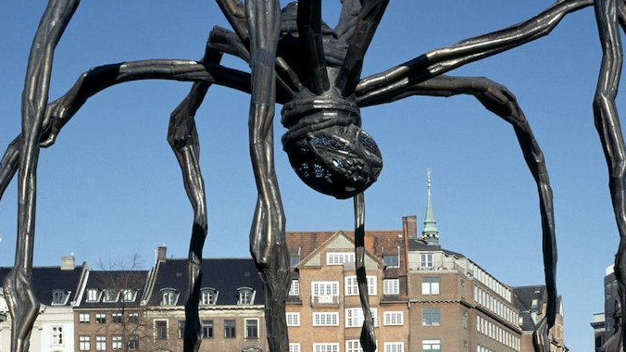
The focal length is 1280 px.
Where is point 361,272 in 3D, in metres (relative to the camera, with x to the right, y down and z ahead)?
(0.52, 1.04, 13.68)

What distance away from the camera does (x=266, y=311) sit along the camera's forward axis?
6732 mm

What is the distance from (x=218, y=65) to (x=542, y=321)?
143 inches

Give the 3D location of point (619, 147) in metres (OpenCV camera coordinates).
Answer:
(1.79, -0.17, 7.46)

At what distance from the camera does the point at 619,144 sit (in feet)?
24.5

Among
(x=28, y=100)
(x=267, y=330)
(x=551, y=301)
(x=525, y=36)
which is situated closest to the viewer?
(x=267, y=330)

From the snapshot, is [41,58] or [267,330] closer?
[267,330]

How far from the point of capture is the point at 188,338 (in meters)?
11.1

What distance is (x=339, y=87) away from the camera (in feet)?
29.2

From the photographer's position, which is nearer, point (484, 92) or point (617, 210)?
point (617, 210)

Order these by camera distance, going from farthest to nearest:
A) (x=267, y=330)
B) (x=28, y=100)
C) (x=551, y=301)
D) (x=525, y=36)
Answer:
(x=551, y=301), (x=525, y=36), (x=28, y=100), (x=267, y=330)

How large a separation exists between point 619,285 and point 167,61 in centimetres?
442

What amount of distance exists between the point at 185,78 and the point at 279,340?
14.0 feet

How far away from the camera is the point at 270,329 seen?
21.2 ft

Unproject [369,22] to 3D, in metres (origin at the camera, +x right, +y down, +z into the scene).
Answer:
(0.40, -1.09, 9.06)

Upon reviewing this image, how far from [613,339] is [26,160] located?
19.7 m

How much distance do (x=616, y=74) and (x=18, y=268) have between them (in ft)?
12.0

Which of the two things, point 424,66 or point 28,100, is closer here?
point 28,100

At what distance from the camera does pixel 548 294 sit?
1145 cm

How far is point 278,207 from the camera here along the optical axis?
251 inches

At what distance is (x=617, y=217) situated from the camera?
7.35m

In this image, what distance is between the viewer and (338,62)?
9.01 meters

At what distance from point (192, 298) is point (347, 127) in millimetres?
3235
